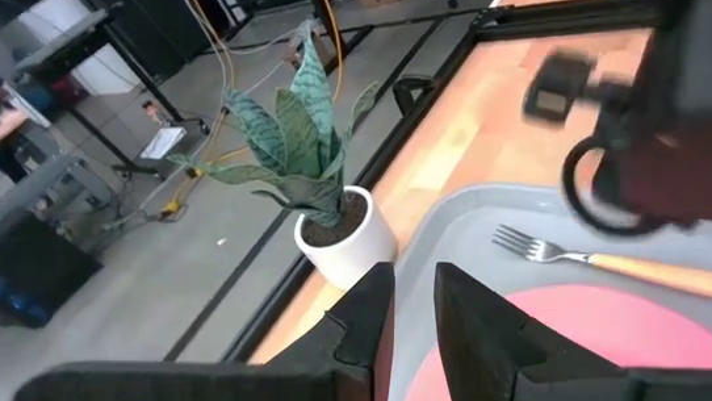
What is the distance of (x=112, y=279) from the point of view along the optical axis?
238.3 centimetres

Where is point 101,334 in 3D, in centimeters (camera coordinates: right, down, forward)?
(-122.1, 64.5, 205.7)

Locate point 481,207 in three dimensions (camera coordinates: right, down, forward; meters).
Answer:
(0.143, 0.008, 0.478)

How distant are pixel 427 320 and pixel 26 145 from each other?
118.78 inches

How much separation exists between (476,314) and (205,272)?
7.097ft

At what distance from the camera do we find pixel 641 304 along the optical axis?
1.046 feet

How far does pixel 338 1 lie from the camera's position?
4.272 m

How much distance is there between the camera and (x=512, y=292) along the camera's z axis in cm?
39.0

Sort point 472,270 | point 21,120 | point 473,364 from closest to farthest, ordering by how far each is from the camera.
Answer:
point 473,364 < point 472,270 < point 21,120

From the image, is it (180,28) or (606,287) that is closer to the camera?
(606,287)

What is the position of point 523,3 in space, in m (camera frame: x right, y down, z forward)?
(0.311, -0.366, 0.783)

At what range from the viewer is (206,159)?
293.4cm

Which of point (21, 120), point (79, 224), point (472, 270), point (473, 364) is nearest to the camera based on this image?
point (473, 364)

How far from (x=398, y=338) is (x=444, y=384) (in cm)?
7.4

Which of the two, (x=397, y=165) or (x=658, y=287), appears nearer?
(x=658, y=287)

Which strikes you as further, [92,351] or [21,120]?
[21,120]

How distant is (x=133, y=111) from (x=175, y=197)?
1.312 meters

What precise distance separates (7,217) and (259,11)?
3.258m

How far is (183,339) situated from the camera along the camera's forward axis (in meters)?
1.804

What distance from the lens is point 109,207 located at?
10.044 feet

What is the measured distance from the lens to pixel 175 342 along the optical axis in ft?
5.947

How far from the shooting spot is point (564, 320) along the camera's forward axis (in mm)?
343

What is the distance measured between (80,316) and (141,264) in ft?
1.253
